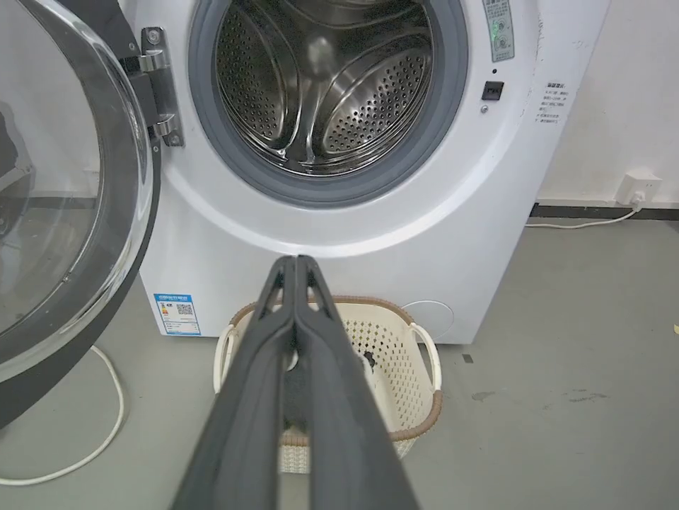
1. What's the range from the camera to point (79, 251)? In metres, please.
I'd say 0.321 metres.
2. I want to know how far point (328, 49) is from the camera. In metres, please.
Somewhere near 0.707 metres.
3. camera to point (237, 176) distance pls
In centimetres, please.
It's about 48.1 centimetres away.
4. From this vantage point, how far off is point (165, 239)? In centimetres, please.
Estimated at 51.2 centimetres.
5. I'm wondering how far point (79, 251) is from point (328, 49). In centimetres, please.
Straight line: 62.3 centimetres.
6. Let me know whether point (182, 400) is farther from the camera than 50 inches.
Nope
